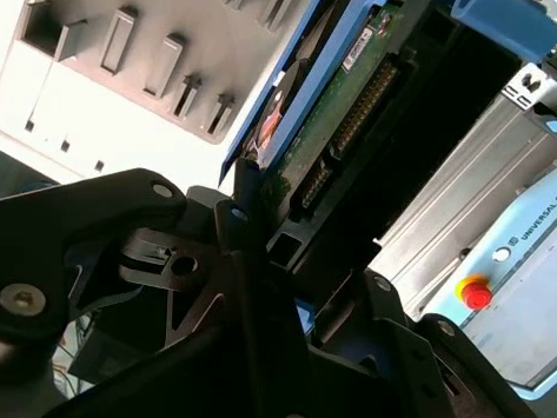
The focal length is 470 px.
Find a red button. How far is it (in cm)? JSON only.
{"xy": [476, 293], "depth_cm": 48.8}
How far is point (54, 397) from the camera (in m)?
0.072
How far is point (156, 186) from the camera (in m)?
0.113
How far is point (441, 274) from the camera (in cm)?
55.1
